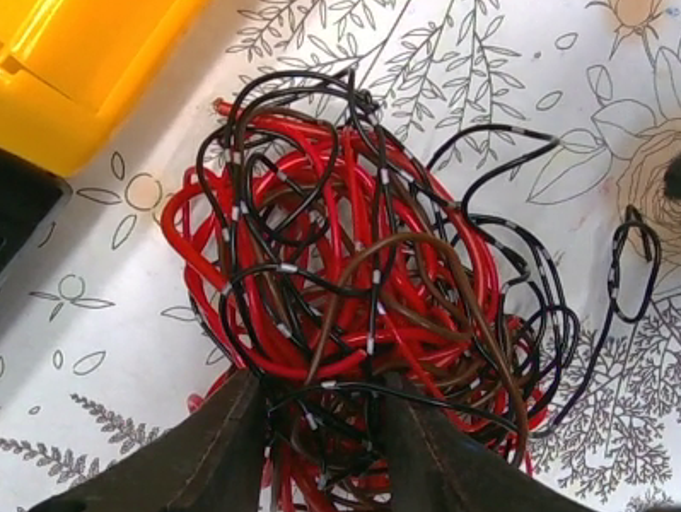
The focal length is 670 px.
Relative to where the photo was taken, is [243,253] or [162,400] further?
[162,400]

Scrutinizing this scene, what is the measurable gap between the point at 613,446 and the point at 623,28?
0.385 ft

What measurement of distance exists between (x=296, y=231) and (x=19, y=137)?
0.183 feet

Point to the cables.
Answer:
[362,277]

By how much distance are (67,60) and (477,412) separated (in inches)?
4.12

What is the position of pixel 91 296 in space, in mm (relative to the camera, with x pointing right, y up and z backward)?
(-66, -11, -175)

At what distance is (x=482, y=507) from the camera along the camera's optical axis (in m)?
0.074

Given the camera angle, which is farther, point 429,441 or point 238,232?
point 238,232

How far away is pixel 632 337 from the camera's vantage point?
192 mm

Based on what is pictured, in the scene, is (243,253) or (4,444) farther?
(4,444)

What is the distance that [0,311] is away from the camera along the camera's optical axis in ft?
0.567

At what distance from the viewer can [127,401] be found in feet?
0.589

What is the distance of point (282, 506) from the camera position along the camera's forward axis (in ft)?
0.496

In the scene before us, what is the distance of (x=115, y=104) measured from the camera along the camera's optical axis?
13.7cm

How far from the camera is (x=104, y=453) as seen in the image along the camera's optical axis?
7.11 inches

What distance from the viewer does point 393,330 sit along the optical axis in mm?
132

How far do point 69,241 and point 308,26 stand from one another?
8.2 centimetres

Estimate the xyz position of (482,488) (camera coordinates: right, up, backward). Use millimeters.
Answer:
(18, -29, -81)
